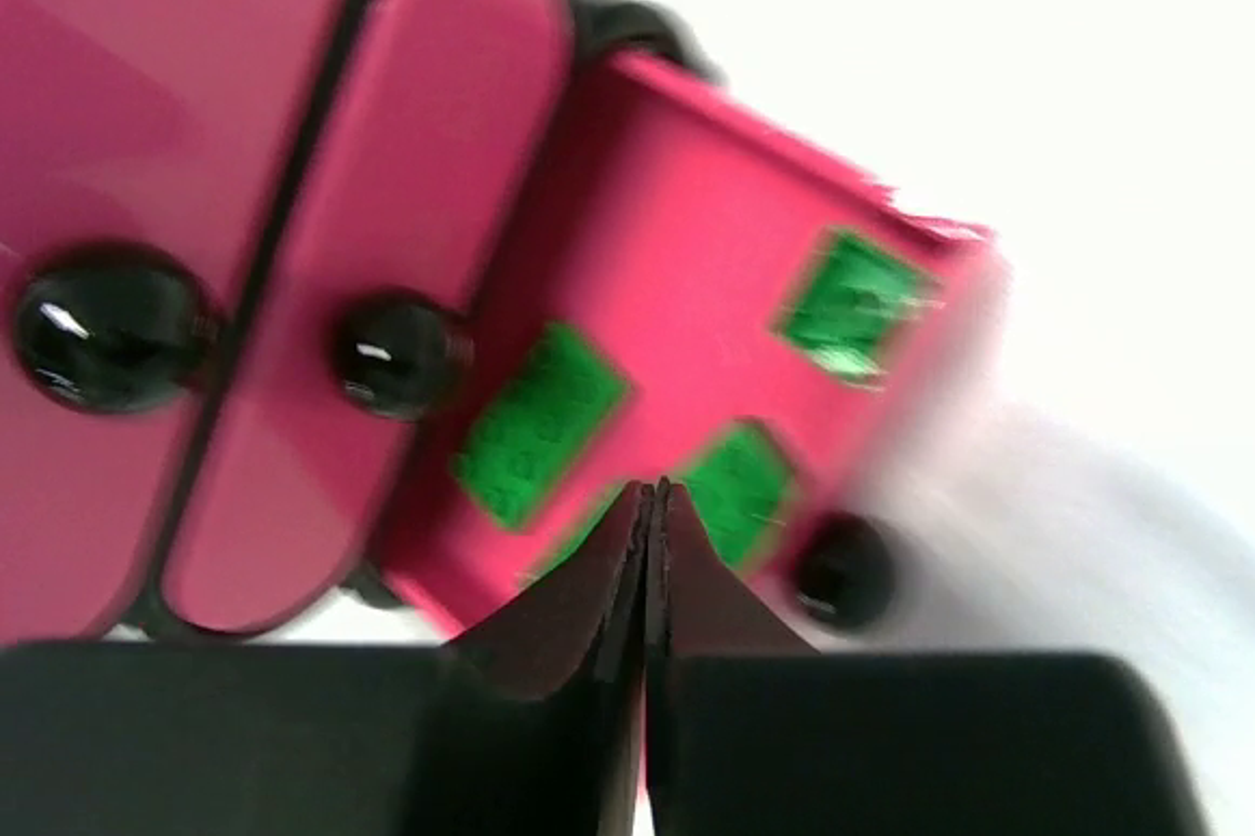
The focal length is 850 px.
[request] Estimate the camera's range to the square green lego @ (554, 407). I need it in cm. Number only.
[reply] 26.4
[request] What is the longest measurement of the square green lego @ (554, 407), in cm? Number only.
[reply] 6.2
